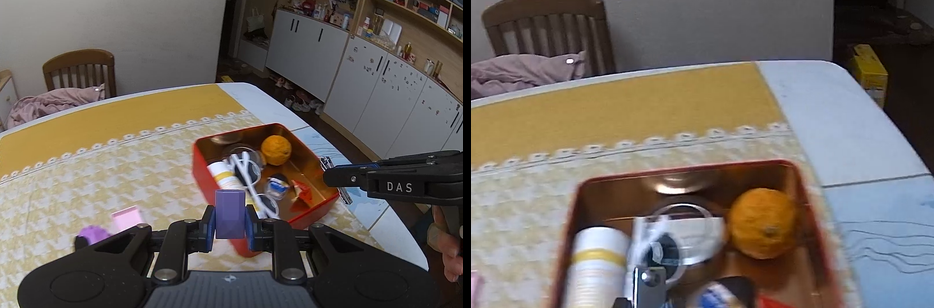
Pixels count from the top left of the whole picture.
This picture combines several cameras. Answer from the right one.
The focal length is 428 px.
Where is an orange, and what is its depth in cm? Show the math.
Pixel: (762, 215)
Edge pixels: (763, 187), (763, 260)
Span in pixels = 260 - 187 = 73 px
True span ≈ 5.4 cm
Depth = focal length · true span / span in pixels = 428 · 5.4 / 73 = 31.7 cm
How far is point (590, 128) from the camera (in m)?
0.53
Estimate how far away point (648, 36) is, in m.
1.24
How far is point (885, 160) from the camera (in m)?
0.40
